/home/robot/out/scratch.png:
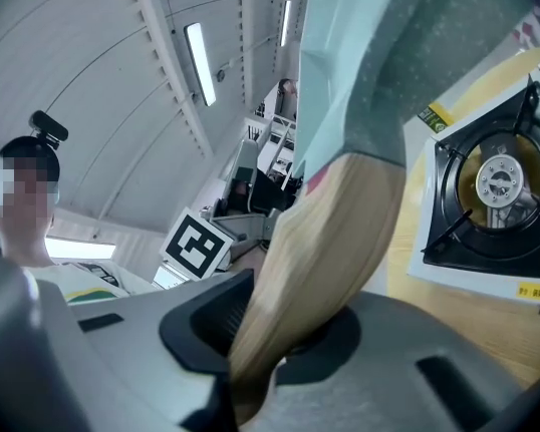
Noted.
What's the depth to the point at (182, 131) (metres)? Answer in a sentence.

In camera coordinates, the point at (182, 131) has a depth of 2.15 m.

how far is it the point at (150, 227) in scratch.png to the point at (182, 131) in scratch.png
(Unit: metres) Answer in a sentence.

The distance separating the point at (150, 227) in scratch.png and the point at (182, 131) in scratch.png is roughly 1.94 m.

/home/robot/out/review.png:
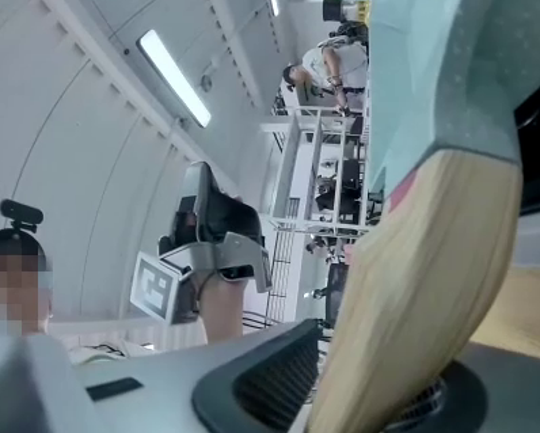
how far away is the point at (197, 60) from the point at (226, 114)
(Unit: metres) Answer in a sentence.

The point at (226, 114) and the point at (197, 60) sit about 1.04 m from each other.

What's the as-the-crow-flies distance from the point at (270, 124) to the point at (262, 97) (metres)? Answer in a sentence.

As the crow flies, the point at (270, 124) to the point at (262, 97) is 0.96 m.

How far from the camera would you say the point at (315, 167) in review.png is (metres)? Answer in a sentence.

The range from the camera to the point at (315, 167) in review.png is 3.24 m.

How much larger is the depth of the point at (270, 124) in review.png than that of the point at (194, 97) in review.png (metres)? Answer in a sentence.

Relative to the point at (194, 97) in review.png, the point at (270, 124) in review.png is further back by 1.75 m.

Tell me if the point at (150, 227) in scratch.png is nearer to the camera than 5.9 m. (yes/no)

Yes

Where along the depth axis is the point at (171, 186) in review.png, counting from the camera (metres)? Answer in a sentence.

The distance from the camera to the point at (171, 186) in review.png is 2.62 m.

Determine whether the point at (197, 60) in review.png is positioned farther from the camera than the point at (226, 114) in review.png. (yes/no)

No

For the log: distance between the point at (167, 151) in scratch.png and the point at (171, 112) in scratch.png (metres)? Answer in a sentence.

The estimated distance from the point at (171, 112) in scratch.png to the point at (167, 151) in scratch.png is 0.64 m.

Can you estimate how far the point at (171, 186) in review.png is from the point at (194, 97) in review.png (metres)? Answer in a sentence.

Going straight from the point at (194, 97) in review.png to the point at (171, 186) in review.png covers 1.09 m.

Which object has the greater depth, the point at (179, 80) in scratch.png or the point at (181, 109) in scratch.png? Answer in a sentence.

Of the point at (179, 80) in scratch.png and the point at (181, 109) in scratch.png, the one sitting further away is the point at (181, 109) in scratch.png.

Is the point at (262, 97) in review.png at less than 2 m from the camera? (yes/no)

No

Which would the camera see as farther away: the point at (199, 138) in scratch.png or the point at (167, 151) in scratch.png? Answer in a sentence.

Of the point at (199, 138) in scratch.png and the point at (167, 151) in scratch.png, the one farther from the camera is the point at (199, 138) in scratch.png.

